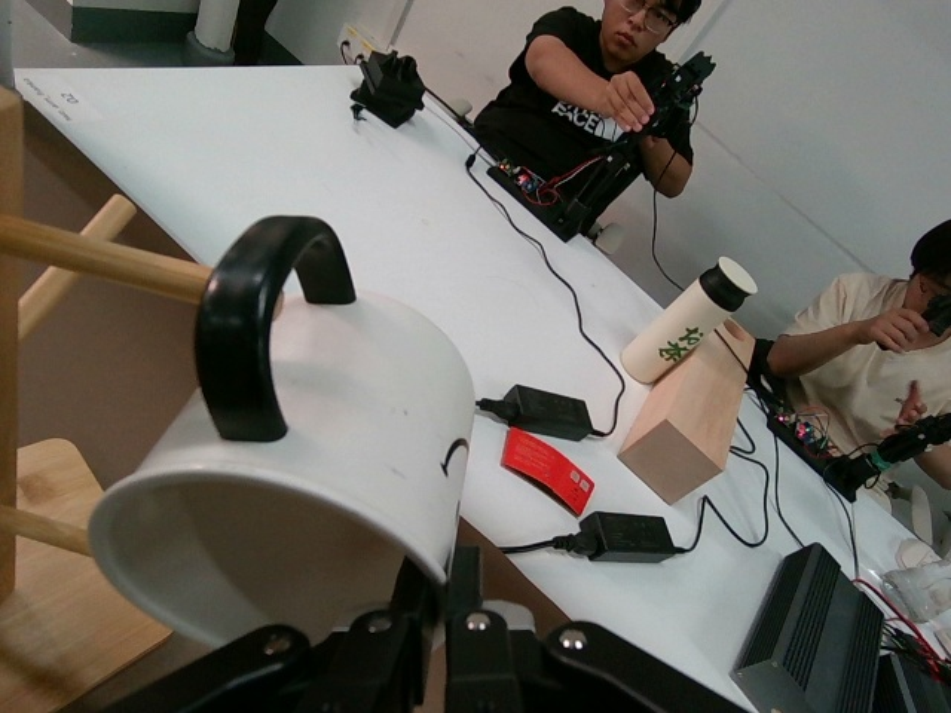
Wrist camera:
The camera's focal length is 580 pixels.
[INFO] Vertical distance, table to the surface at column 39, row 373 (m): 0.00
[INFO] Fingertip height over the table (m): 0.30
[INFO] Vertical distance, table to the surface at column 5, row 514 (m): 0.20
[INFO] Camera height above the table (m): 0.44
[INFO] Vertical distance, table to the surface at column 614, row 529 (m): 0.03
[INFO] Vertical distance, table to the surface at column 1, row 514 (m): 0.20
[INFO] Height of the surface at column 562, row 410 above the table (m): 0.03
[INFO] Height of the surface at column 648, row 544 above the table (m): 0.03
